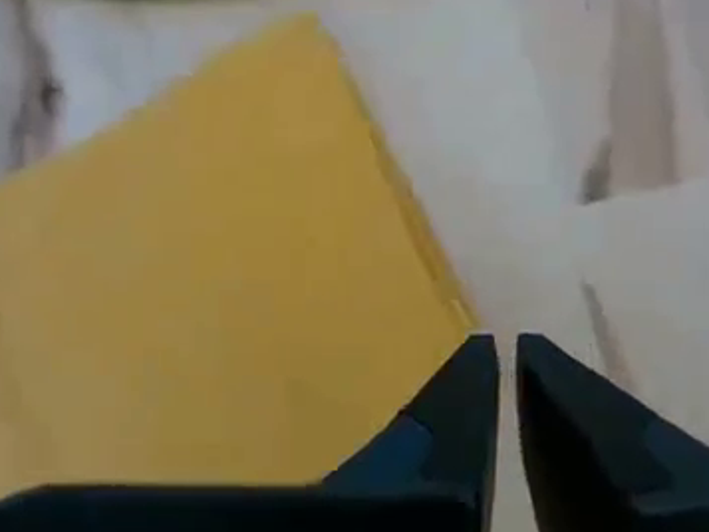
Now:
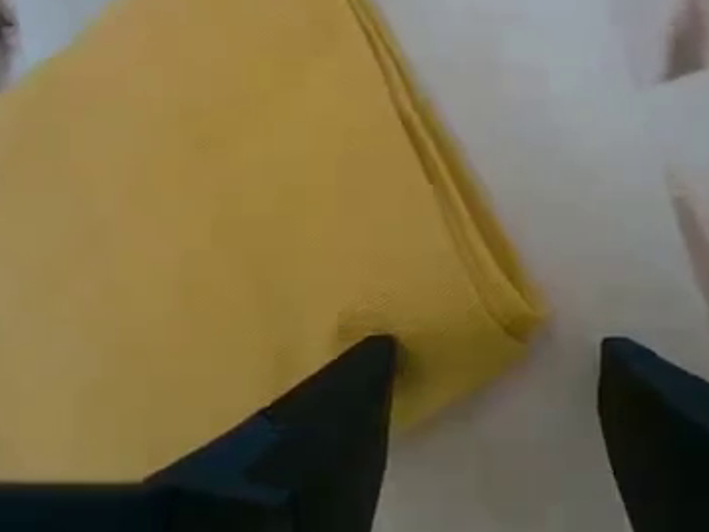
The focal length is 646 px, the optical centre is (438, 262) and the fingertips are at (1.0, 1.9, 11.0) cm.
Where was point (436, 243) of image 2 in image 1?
[436, 323]
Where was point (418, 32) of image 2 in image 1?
[409, 144]
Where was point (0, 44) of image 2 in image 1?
[47, 106]
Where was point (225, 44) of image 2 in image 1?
[259, 140]
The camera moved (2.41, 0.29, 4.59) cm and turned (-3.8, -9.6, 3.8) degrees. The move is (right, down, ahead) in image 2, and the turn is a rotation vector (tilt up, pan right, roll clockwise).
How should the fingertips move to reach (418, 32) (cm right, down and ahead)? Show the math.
In image 1: (409, 144)
Lens distortion: small
Corrected for the turn = (409, 144) rotated by (3.8, 9.6, -3.8) degrees = (509, 97)
Parallax in x = 509 - 418 = 91 px
Pixels from centre = 509 - 438 = 71 px
Depth = (focal length * move right - pixels from centre * move ahead) / parallax = (646 * 2.41 - 71 * 4.59) / 91 = (1556.86 - 325.89) / 91 = 1230.97 / 91 = 13.5 cm
Right of the camera = (x - centre x) * depth / focal length = (418 - 438) * 13.5 / 646 = -0.4 cm
Down from the camera = (y - centre y) * depth / focal length = (32 - 262) * 13.5 / 646 = -4.8 cm
Offset = (right, down, depth) - fingertips = (-0.4, -4.8, 13.5) - (1.0, 1.9, 11.0) = (-1.4, -6.7, 2.5) cm
Is that point where the fingertips would close? no
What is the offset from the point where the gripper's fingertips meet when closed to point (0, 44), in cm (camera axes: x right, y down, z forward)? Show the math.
In image 1: (47, 106)
Lens distortion: small
Corrected for the turn = (47, 106) rotated by (3.8, 9.6, -3.8) degrees = (168, 96)
Parallax in x = 168 - 0 = 168 px
Pixels from centre = 168 - 438 = -270 px
Depth = (focal length * move right - pixels from centre * move ahead) / parallax = (646 * 2.41 - (-270) * 4.59) / 168 = (1556.86 - (-1239.3)) / 168 = 2796.16 / 168 = 16.6 cm
Right of the camera ~ -11.4 cm
Down from the camera ~ -5.7 cm
Offset = (right, down, depth) - fingertips = (-11.4, -5.7, 16.6) - (1.0, 1.9, 11.0) = (-12.4, -7.6, 5.6) cm
Is that point where the fingertips would close? no
